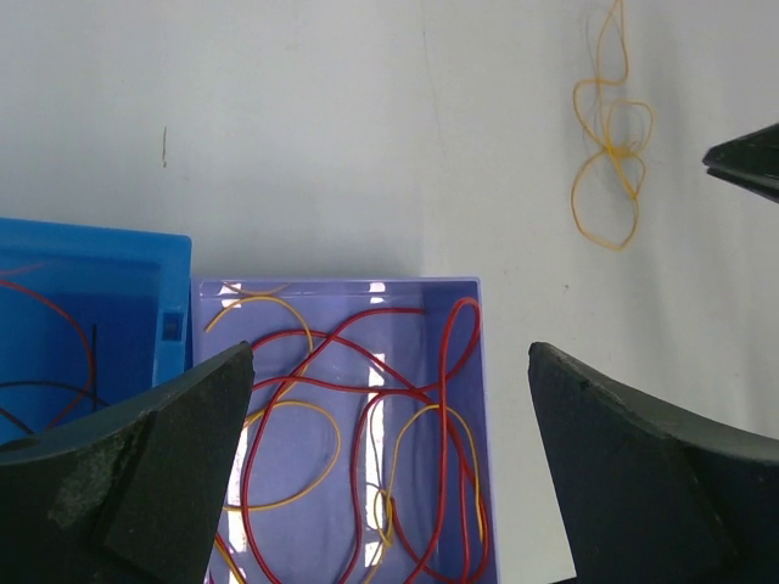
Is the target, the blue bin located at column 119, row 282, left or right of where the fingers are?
left
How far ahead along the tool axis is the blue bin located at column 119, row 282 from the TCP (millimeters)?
70
